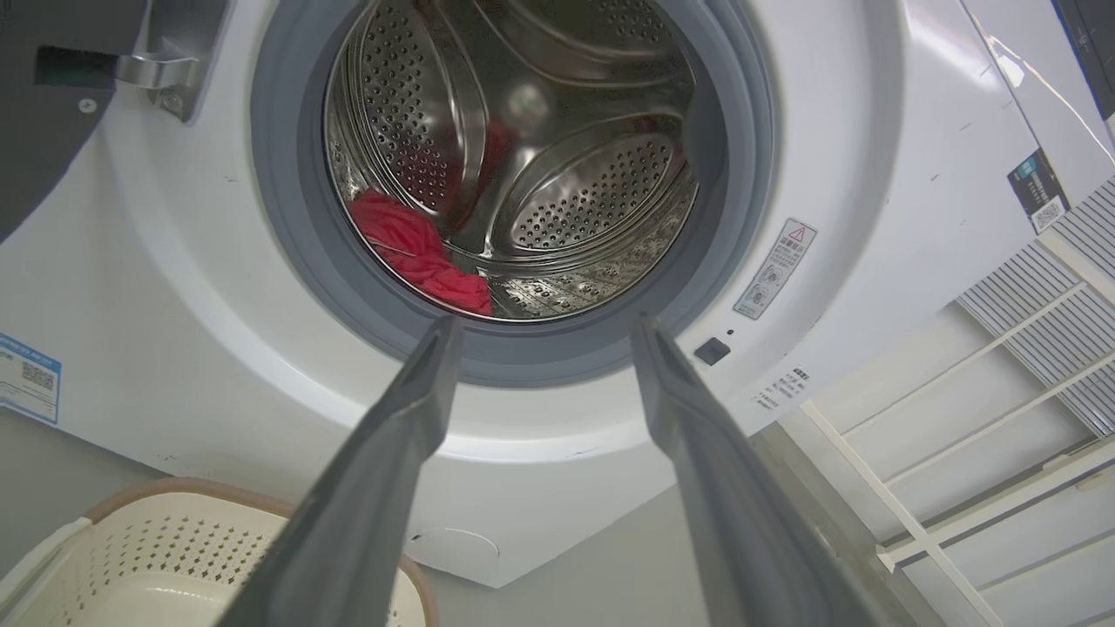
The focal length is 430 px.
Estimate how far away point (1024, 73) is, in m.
0.236
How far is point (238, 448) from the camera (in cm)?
38.9
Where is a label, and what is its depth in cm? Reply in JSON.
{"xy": [799, 233], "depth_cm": 30.5}
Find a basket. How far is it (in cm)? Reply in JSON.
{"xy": [149, 562], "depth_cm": 36.2}
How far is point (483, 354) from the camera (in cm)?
37.2
